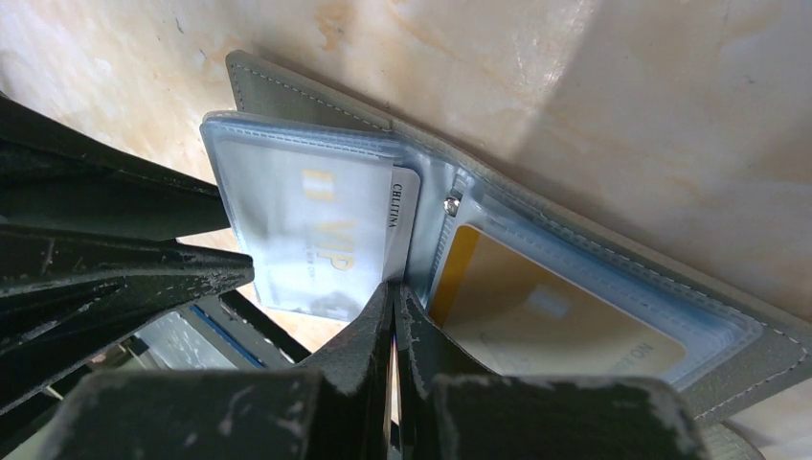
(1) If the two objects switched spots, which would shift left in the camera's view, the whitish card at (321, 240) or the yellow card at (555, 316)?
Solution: the yellow card
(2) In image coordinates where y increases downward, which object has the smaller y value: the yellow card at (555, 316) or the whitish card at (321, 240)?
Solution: the whitish card
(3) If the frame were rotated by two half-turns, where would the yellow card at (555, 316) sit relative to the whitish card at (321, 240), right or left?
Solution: right
